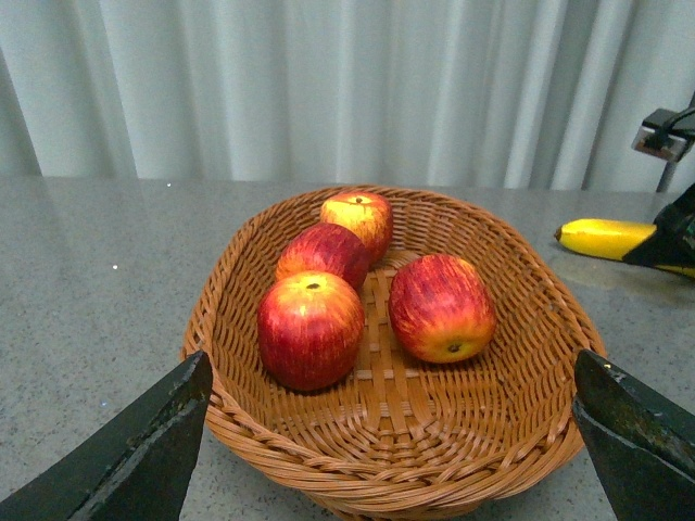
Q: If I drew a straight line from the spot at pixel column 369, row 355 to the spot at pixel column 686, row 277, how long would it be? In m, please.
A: 0.36
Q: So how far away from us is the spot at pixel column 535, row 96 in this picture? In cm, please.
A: 60
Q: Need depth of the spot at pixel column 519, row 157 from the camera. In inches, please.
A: 26
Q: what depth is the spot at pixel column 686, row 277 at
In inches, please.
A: 17
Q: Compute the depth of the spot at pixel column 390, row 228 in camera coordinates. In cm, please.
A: 40
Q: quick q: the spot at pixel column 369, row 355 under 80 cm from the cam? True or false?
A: true
